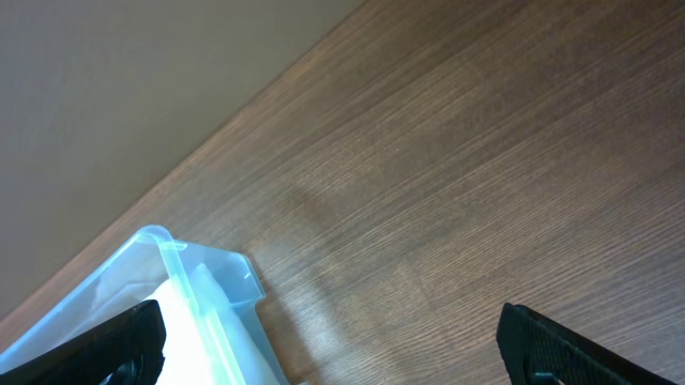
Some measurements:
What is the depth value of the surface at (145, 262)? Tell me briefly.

Relative to the camera, the surface at (145, 262) sits at a depth of 14.0 inches.

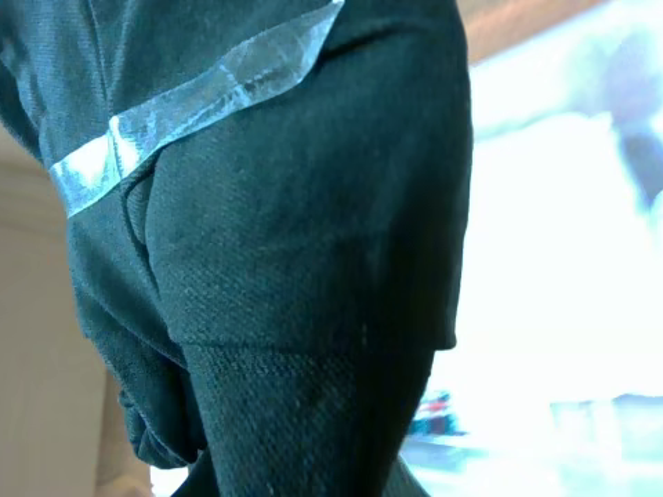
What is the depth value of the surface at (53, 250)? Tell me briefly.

Relative to the camera, the surface at (53, 250) sits at a depth of 33.3 inches.

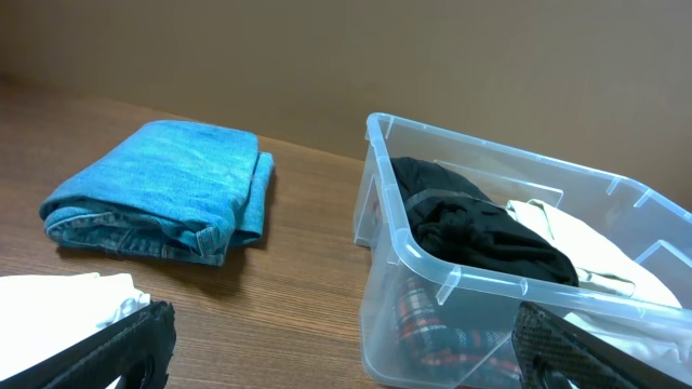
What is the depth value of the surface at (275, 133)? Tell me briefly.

Relative to the camera, the surface at (275, 133) sits at a depth of 24.0 inches.

